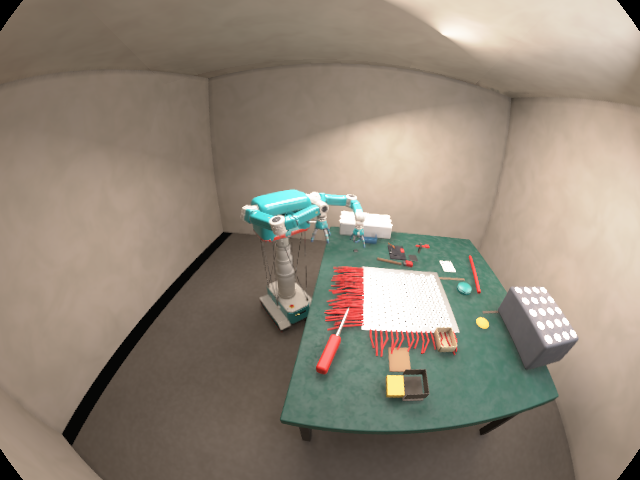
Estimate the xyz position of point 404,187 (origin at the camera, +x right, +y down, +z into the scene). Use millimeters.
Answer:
(1153, -717, 2944)

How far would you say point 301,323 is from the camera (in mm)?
2117

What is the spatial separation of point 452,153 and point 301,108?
2.089 m

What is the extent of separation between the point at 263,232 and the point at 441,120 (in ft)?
8.536

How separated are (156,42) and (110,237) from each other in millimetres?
1734

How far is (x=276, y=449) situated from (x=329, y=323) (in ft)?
3.295

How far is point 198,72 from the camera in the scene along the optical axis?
210.2 cm

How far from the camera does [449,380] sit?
85.0cm

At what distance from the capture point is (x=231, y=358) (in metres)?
1.707

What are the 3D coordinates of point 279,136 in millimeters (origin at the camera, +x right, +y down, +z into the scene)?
(-546, -1396, 2860)

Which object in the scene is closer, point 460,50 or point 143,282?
point 460,50

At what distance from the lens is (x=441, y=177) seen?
2777 millimetres

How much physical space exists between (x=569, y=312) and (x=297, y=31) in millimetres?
3429

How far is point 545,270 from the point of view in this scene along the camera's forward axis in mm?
1605

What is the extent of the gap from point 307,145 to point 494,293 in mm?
2693

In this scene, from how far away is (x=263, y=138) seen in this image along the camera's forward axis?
9.509ft

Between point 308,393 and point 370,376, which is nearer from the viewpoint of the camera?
point 308,393

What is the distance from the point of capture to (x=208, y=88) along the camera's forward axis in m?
2.588

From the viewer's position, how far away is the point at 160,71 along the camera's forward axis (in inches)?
64.34

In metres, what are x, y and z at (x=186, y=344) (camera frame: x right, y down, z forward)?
(-1.257, 0.984, 1.760)

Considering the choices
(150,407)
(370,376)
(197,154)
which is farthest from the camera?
(197,154)

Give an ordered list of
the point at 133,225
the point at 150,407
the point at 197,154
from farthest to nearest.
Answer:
the point at 197,154 → the point at 133,225 → the point at 150,407

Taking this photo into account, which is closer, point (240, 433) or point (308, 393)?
point (308, 393)
